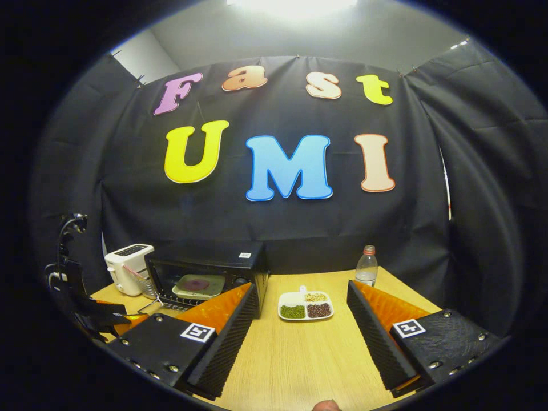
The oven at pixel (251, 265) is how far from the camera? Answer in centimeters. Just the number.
41.0
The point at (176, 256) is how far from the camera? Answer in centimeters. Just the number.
45.1
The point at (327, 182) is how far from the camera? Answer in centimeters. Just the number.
64.9
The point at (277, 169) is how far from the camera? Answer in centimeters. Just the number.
65.9
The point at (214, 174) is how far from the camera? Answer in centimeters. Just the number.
68.5
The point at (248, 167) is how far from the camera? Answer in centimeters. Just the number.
67.2
